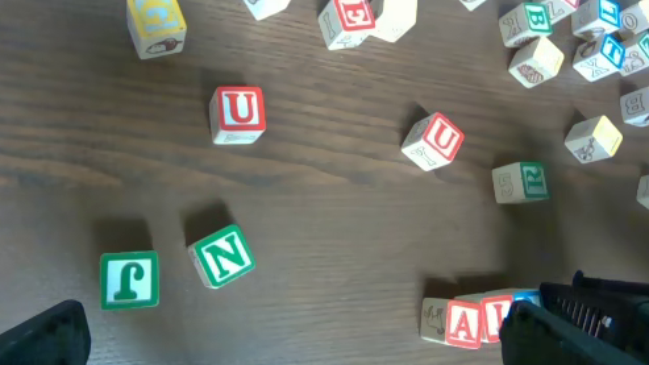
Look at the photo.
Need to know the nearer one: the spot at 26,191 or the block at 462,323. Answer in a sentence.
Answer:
Weighing the spot at 26,191 against the block at 462,323 for camera distance, the nearer is the spot at 26,191.
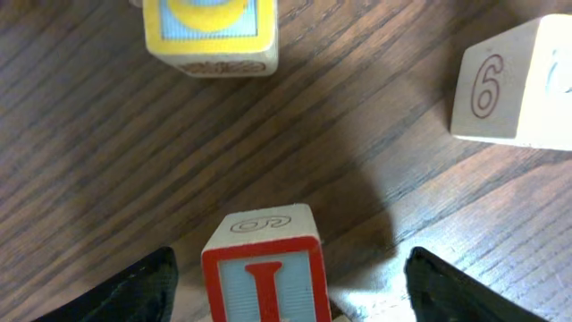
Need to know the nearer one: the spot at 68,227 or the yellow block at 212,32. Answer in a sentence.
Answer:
Weighing the spot at 68,227 against the yellow block at 212,32 for camera distance, the nearer is the yellow block at 212,32.
